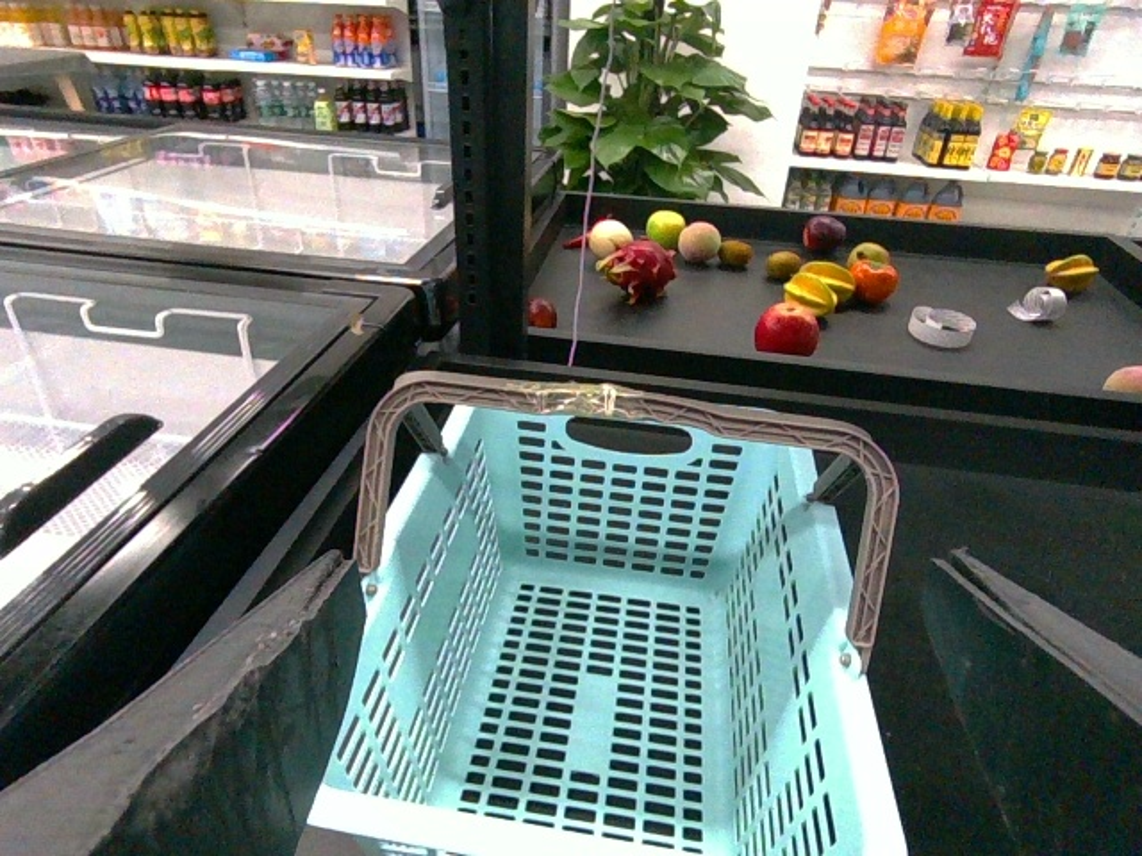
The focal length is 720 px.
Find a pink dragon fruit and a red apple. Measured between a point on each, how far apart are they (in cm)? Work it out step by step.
Pink dragon fruit: pixel (639, 268), depth ≈ 126.1 cm
Red apple: pixel (787, 329), depth ≈ 109.5 cm
Difference in the image plane ≈ 25.0 cm
Depth difference = 126.1 - 109.5 = 16.6 cm
Distance = sqrt(difference in the image plane^2 + depth difference^2) = sqrt(25.0^2 + 16.6^2) = 30.0 cm
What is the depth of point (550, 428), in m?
0.656
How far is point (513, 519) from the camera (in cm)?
71.4
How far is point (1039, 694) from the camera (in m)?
0.078
